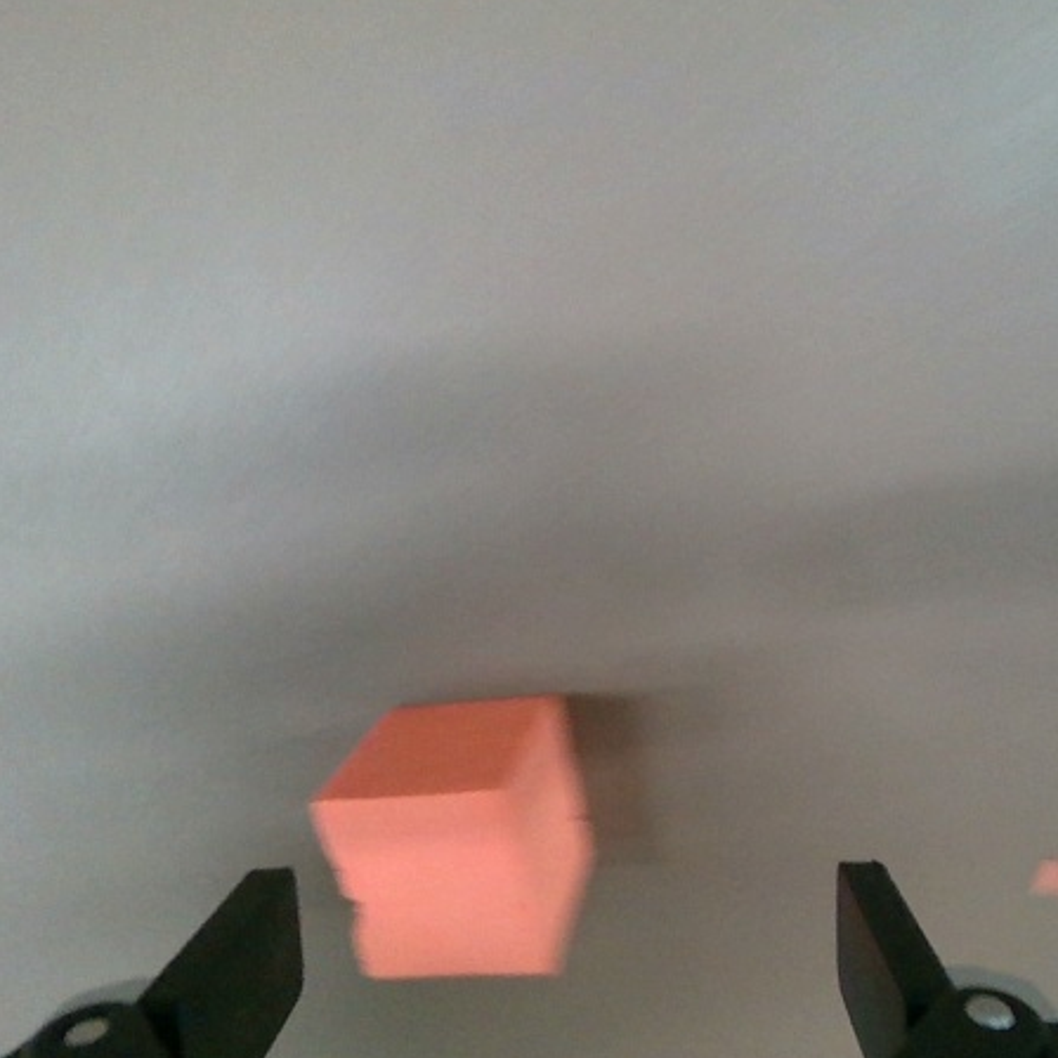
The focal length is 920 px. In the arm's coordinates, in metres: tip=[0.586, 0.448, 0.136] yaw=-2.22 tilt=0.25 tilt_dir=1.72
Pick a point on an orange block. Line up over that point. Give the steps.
Orange block: at (461, 841)
Going straight down, the gripper lands at: (665, 608)
Error right in the image ≈ -0.046 m
Error up in the image ≈ -0.041 m
Image right, in the arm's axes = (cos(yaw), sin(yaw)) = (cos(-2.22), sin(-2.22)) = (-0.605, -0.797)
Image up, in the arm's axes = (-sin(yaw), cos(yaw)) = (0.797, -0.605)
Move = error right × image right + error up × image up = -0.046 × (-0.605, -0.797) + (-0.041) × (0.797, -0.605) = (-0.005, 0.061) m
New position = tip + move = (0.586, 0.448) + (-0.005, 0.061) = (0.581, 0.509) m
Length of the move = √((-0.005)² + 0.061²) = 0.061 m
Lined up to begin with (within 0.02 m)? 0.061 ≥ 0.02, so no
